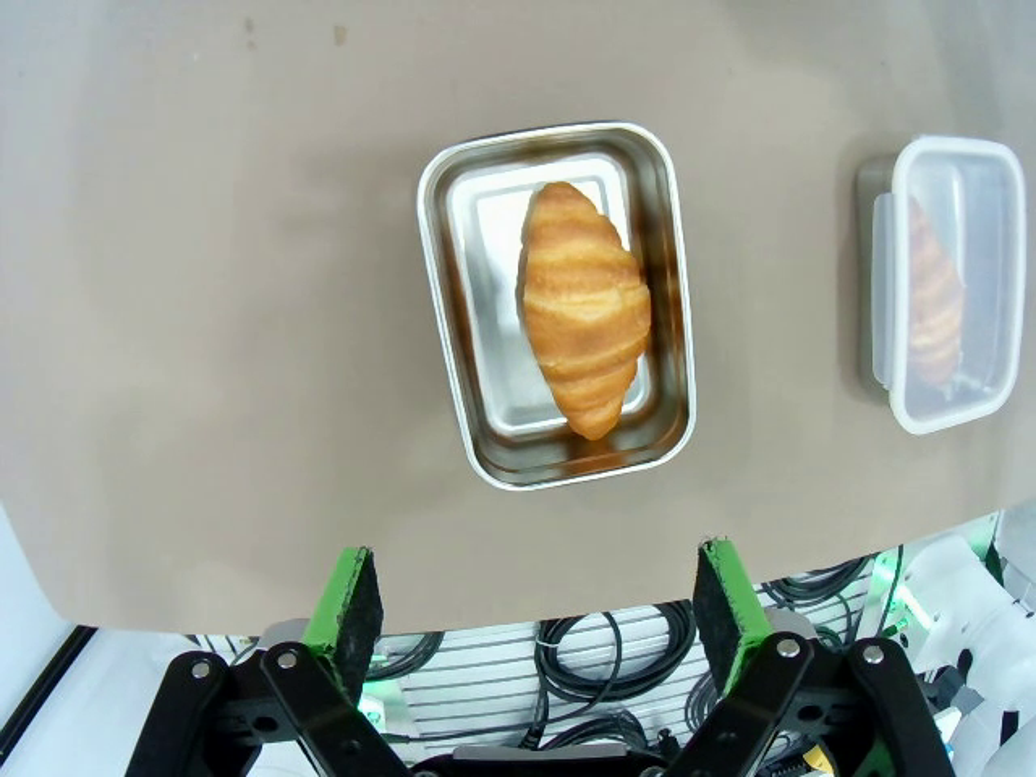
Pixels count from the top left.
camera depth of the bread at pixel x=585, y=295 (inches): 11.5
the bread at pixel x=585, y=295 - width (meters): 0.067
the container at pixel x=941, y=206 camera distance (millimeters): 332
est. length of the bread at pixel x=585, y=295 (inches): 5.3
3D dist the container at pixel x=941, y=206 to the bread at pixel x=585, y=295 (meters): 0.290
